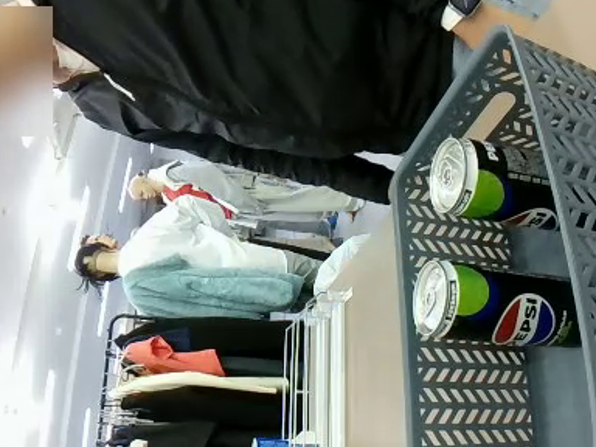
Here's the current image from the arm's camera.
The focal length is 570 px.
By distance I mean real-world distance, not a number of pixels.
Point column 418, row 55 is how far from point column 86, row 31? A rough figure will do. Straight-line distance, point column 86, row 31 to point column 418, row 55: 48 cm.
What is the distance between the camera and point column 219, row 48? A rough figure will do. Measured from the camera, point column 219, row 48 is 76 cm away.
Point column 320, row 3 is how far from the camera? A rough figure will do. Point column 320, row 3 sits 75 cm from the camera.
How far into the scene is point column 149, row 56, counting from the camera? A rough figure will do. Point column 149, row 56 lies at roughly 77 cm from the camera.
What's the depth of point column 86, row 31 in this frame? A rough figure will do. From the viewpoint of this photo, point column 86, row 31 is 76 cm away.
How far would I have to move to get from point column 149, row 56 to point column 200, row 50 in a straight line? A rough figure will do. The 3D distance between point column 149, row 56 and point column 200, row 50 comes to 7 cm.
Guess how far point column 418, row 55 is from the lens. A rough figure will do. From the viewpoint of this photo, point column 418, row 55 is 80 cm away.
the depth at point column 227, row 109? A rough figure will do. Point column 227, row 109 is at a depth of 82 cm.
